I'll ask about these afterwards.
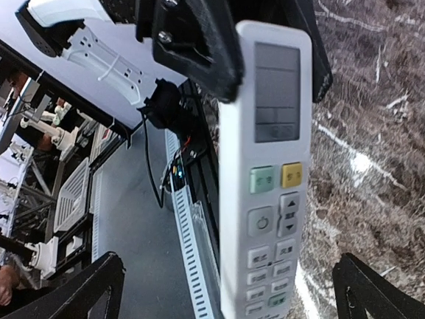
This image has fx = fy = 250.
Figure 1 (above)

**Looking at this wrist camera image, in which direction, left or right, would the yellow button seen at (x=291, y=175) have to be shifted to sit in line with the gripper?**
left

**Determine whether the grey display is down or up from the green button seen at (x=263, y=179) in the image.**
up

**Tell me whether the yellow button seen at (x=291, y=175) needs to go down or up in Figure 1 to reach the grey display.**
up

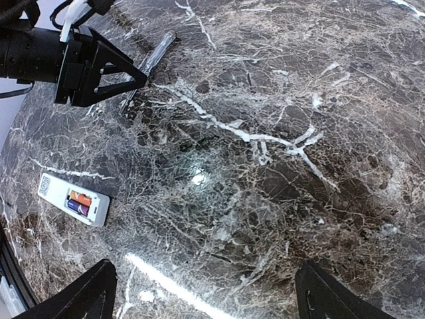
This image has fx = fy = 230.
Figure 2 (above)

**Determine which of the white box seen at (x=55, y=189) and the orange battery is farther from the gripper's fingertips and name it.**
white box

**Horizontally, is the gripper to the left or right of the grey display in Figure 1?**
left

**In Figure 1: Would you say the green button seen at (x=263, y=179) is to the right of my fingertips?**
Yes.

